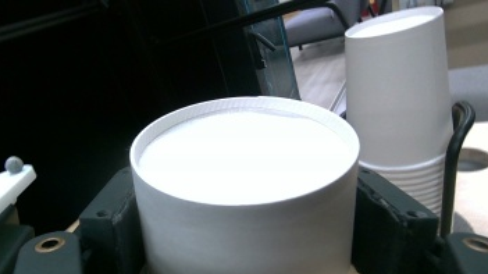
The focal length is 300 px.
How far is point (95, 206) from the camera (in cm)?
7.4
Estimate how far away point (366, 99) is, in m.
0.200
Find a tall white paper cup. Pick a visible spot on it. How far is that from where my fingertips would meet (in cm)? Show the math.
Where the fingertips would meet: pixel (242, 184), depth ≈ 11.2 cm
Tall white paper cup: pixel (242, 160), depth ≈ 7.5 cm
Ahead = object depth − fingertip depth = 7.5 − 11.2 = -3.7 cm
Right of the fingertips ≈ -0.3 cm
Down from the fingertips ≈ -0.8 cm
Straight-line distance = √(ahead² + right² + down²) = √((-3.7)² + (-0.3)² + (-0.8)²) = 3.8 cm
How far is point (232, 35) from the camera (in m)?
1.383
